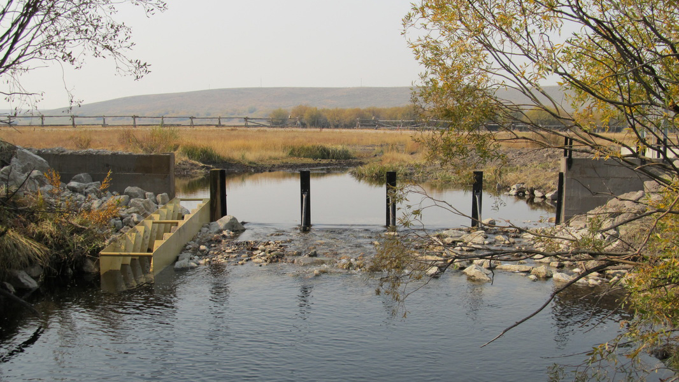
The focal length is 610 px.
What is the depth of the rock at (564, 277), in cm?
1041.8
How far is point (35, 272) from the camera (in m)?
10.12
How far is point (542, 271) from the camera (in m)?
10.73
